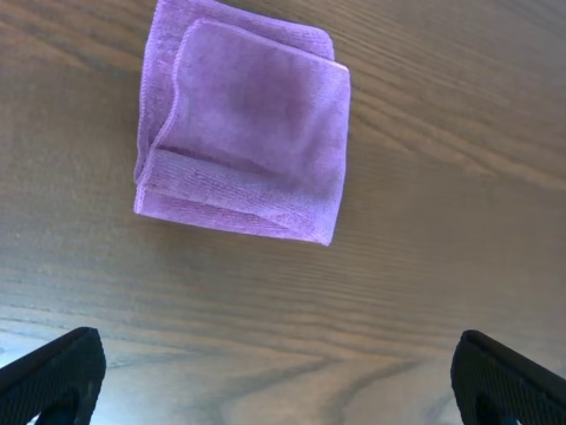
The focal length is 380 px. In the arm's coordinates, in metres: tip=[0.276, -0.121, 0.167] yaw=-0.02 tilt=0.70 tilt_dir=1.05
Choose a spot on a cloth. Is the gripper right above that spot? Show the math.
Cloth: pixel (245, 84)
Where the gripper would land: (172, 297)
Error right in the image ≈ 0.040 m
Error up in the image ≈ 0.148 m
Image right, in the arm's axes = (cos(yaw), sin(yaw)) = (cos(-0.02), sin(-0.02)) = (1.000, -0.020)
Image up, in the arm's axes = (-sin(yaw), cos(yaw)) = (0.020, 1.000)
Move = error right × image right + error up × image up = 0.040 × (1.000, -0.020) + 0.148 × (0.020, 1.000) = (0.043, 0.147) m
New position = tip + move = (0.276, -0.121) + (0.043, 0.147) = (0.319, 0.026) m
Length of the move = √(0.043² + 0.147²) = 0.153 m
Lined up (within 0.02 m)? 0.153 ≥ 0.02, so no
